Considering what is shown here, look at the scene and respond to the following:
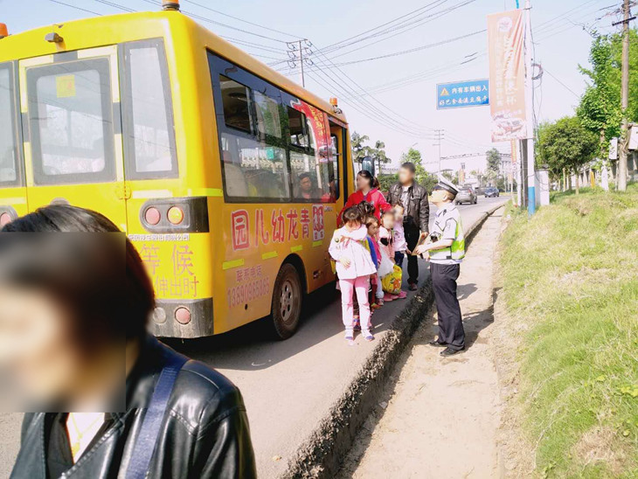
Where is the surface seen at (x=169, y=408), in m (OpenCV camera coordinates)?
(-0.32, 0.36, 1.03)

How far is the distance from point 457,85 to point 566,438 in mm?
23300

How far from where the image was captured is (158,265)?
396cm

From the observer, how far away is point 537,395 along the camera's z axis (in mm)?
3291

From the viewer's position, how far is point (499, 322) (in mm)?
5871

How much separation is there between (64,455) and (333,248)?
445 centimetres

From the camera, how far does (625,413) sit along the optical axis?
2.43 meters

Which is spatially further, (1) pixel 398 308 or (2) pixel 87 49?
(1) pixel 398 308

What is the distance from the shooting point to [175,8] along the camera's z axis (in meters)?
4.03

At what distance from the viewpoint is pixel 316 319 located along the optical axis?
6.60 m

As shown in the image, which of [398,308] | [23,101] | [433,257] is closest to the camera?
[23,101]

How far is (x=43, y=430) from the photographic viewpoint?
108 centimetres

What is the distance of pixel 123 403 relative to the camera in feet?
3.32

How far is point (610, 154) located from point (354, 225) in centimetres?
1854

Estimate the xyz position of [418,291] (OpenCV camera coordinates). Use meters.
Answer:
(1.60, 0.84, 7.68)

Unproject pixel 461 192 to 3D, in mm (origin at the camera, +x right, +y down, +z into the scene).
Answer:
(12177, -3985, 40594)

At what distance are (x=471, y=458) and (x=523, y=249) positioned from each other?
20.1 feet

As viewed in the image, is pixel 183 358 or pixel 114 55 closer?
pixel 183 358

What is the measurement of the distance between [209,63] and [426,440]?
3.59m

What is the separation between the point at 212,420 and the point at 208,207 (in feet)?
10.0

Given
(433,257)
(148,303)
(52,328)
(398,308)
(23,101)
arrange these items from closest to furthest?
(52,328), (148,303), (23,101), (433,257), (398,308)

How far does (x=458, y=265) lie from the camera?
212 inches

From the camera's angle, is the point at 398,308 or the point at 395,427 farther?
the point at 398,308
